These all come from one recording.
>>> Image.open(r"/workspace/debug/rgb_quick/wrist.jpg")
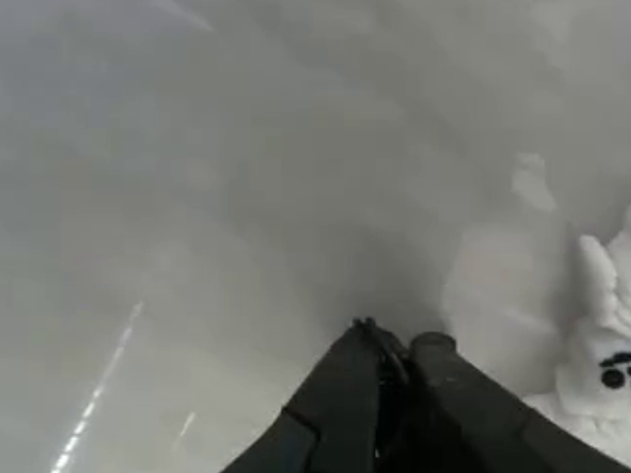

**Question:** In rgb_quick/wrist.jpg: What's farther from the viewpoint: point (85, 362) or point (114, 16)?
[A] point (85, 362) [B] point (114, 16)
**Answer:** [A] point (85, 362)

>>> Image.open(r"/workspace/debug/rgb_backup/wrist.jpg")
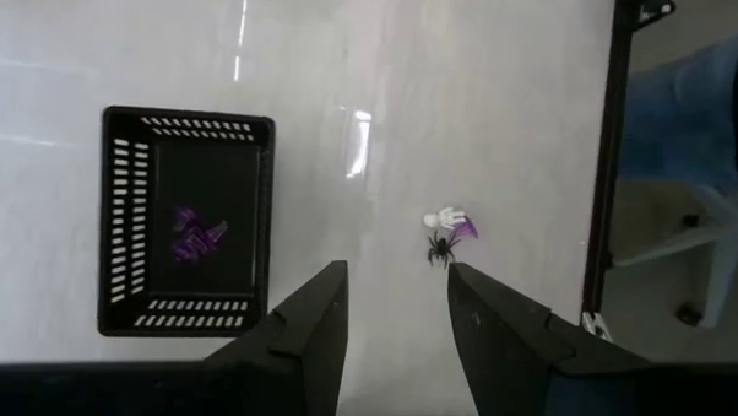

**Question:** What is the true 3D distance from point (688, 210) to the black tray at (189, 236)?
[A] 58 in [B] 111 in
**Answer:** [A] 58 in

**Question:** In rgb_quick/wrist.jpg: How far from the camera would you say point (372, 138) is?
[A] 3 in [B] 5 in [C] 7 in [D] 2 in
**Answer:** [A] 3 in

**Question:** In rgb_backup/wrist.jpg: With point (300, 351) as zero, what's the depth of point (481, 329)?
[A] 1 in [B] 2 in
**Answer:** [A] 1 in

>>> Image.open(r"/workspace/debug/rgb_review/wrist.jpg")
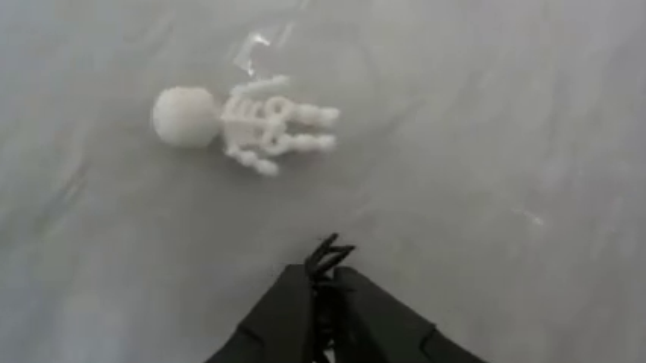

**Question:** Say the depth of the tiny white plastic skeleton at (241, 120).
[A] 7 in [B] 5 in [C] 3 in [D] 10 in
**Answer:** [C] 3 in

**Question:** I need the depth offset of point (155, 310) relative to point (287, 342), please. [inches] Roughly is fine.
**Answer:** 1 in

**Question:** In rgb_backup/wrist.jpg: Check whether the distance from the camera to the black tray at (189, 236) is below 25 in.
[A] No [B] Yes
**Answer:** [B] Yes

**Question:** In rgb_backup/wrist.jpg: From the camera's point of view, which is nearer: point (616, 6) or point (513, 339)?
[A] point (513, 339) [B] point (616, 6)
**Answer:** [A] point (513, 339)

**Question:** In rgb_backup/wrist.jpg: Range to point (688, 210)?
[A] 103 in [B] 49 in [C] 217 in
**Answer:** [B] 49 in

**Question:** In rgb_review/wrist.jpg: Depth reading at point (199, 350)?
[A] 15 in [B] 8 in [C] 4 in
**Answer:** [C] 4 in

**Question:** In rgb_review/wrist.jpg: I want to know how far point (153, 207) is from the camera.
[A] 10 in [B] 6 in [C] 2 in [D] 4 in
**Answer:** [D] 4 in

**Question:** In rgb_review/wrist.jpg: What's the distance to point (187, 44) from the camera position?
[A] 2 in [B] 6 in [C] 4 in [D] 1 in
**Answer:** [C] 4 in

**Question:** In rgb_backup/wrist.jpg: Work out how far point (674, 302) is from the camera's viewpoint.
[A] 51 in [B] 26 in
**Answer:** [A] 51 in

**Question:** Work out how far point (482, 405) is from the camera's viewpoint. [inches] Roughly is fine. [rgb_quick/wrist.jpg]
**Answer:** 3 in

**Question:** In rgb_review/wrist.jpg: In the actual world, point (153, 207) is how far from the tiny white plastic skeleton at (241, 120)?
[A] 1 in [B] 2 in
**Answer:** [A] 1 in

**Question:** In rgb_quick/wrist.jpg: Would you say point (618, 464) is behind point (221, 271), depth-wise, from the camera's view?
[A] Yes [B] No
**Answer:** [B] No

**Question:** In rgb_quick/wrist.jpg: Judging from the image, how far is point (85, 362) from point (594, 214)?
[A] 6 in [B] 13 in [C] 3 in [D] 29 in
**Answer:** [C] 3 in

